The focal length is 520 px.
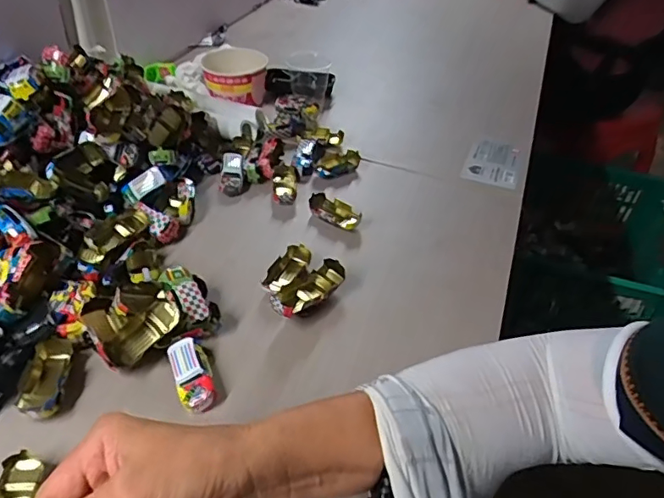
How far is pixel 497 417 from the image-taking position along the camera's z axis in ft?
1.082

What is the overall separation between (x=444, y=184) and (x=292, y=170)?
0.183 m

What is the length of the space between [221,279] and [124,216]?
0.387 ft

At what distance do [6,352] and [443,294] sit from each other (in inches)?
15.28

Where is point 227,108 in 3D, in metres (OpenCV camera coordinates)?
(-0.138, -0.185, 0.687)

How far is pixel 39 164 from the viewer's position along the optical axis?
1.693ft

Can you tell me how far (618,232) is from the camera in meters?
1.167

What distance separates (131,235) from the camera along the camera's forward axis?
0.520m

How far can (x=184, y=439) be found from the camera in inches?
10.83

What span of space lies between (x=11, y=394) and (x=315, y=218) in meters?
0.320

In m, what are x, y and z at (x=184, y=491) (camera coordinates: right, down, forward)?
(-0.074, 0.122, 0.261)

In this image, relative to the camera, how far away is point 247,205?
599 mm

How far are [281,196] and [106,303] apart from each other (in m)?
0.225

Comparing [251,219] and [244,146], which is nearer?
[251,219]

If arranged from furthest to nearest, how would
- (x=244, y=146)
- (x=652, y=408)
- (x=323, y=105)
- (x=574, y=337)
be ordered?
1. (x=323, y=105)
2. (x=244, y=146)
3. (x=574, y=337)
4. (x=652, y=408)

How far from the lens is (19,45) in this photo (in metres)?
0.618

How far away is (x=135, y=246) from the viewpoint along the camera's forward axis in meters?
0.508

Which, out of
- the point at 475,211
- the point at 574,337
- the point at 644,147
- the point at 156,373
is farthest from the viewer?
the point at 644,147

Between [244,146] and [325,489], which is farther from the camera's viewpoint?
[244,146]

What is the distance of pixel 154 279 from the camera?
467 mm

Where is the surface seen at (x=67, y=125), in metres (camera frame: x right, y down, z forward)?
(-0.277, -0.129, 0.545)

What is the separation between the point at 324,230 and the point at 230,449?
316 mm

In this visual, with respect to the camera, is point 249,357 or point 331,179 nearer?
point 249,357
